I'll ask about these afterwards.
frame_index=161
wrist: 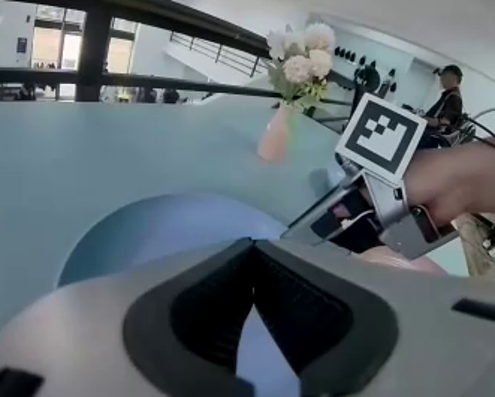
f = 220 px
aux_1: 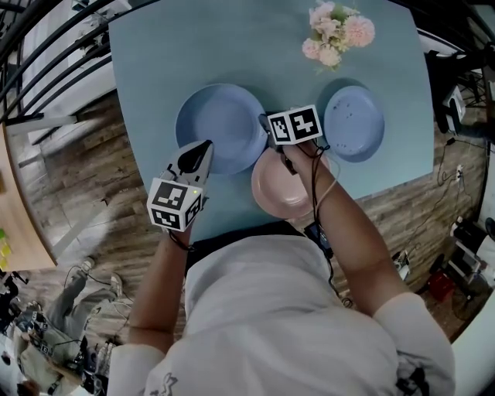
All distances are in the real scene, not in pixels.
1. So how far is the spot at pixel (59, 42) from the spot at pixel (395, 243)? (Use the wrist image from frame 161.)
The distance is about 860.4 centimeters.
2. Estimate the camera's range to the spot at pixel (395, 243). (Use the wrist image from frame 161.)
I'd say 21.4 centimeters.
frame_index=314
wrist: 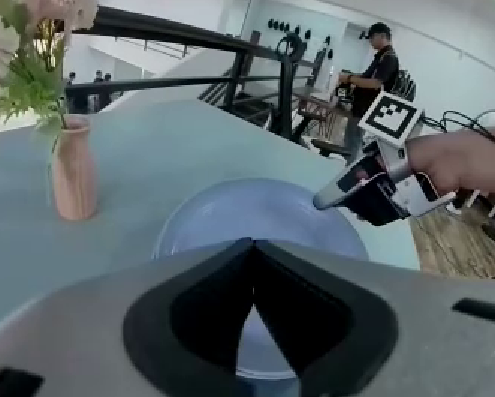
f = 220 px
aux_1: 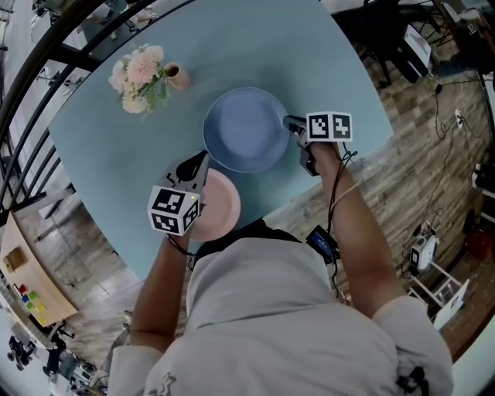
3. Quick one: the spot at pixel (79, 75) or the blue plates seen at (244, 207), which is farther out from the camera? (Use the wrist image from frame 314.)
The spot at pixel (79, 75), by depth.
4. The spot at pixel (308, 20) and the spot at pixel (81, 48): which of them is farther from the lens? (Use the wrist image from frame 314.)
My answer is the spot at pixel (81, 48).
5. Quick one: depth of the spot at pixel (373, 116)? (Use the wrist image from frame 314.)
Looks like 26.2 centimeters.
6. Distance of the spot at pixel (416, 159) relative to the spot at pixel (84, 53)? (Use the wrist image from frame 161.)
Estimated: 65.3 centimeters.
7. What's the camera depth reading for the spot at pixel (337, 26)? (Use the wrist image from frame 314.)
It's roughly 403.0 centimeters from the lens.
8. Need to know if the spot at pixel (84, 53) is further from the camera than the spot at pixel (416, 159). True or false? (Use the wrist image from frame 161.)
True.
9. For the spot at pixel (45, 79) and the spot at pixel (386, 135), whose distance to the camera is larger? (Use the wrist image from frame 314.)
The spot at pixel (386, 135) is further away.
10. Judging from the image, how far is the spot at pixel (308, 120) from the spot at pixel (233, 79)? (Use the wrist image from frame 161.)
Close to 511.2 centimeters.
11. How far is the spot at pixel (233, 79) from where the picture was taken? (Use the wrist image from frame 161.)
Around 524.7 centimeters.
